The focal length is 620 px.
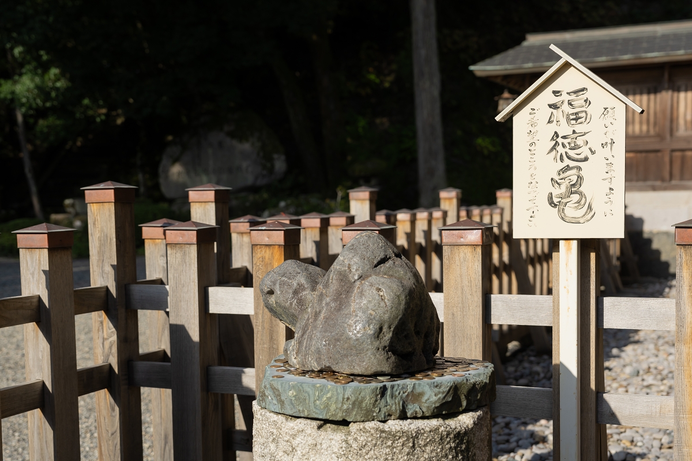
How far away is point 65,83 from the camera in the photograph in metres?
13.5

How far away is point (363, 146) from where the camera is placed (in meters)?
15.0

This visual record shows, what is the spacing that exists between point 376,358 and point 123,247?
5.34ft

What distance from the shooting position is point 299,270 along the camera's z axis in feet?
7.82

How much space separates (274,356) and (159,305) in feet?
2.24

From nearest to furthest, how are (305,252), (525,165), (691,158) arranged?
(525,165)
(305,252)
(691,158)

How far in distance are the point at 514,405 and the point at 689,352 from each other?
70 centimetres

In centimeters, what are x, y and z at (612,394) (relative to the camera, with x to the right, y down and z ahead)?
(108, 67, 253)

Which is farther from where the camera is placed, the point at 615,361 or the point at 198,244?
the point at 615,361

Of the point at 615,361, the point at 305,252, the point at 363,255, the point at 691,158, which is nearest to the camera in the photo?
the point at 363,255

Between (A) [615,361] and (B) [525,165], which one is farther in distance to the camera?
(A) [615,361]

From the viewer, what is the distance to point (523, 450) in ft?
13.5

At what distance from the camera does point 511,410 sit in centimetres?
261

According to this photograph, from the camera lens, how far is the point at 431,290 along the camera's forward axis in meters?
4.85

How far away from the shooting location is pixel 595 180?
8.23 ft

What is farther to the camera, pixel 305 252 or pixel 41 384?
pixel 305 252

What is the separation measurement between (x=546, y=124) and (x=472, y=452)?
1356 mm

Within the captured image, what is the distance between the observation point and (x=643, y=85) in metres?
10.5

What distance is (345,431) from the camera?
2006 millimetres

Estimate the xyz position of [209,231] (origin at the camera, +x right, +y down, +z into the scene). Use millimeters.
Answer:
(-638, 7, 2910)

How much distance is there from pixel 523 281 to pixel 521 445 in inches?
77.9

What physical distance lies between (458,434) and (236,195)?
12.8 meters

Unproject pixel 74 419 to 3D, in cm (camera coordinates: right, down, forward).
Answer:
(-120, 83, 274)
